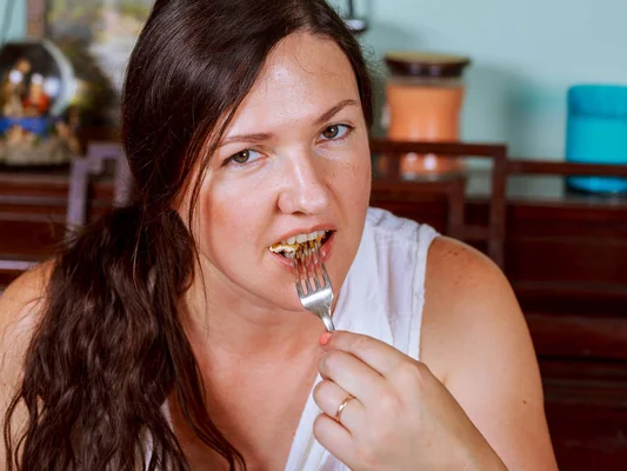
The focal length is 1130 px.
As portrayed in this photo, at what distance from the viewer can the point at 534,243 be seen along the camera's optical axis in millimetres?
2559

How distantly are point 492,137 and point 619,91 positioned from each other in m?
0.41

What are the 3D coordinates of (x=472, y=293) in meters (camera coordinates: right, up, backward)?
(0.22, -0.08, -1.53)

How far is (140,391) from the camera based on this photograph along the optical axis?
1.46m

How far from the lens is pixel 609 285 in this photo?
2.56m

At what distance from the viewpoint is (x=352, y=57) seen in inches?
53.4

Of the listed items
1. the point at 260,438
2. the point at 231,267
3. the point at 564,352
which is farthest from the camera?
the point at 564,352

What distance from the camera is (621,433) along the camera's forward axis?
2.19 m

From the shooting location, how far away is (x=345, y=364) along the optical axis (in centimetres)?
108

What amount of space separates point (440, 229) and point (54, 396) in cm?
120

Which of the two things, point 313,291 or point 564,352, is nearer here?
point 313,291

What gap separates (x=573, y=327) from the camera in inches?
95.6

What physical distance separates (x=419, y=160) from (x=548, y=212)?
1.04ft

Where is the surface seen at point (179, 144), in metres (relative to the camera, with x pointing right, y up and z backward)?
(-0.15, 0.11, -1.30)

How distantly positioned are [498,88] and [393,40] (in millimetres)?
295

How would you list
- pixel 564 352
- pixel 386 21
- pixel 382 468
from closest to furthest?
pixel 382 468
pixel 564 352
pixel 386 21

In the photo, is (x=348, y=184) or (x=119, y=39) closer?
(x=348, y=184)

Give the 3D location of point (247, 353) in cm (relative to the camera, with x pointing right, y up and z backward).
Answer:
(-9, -16, -157)

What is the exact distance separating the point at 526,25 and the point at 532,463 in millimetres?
1646

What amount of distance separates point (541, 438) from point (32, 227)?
146 cm

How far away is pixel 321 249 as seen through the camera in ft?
4.26

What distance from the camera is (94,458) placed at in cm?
144

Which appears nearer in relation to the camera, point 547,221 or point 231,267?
point 231,267
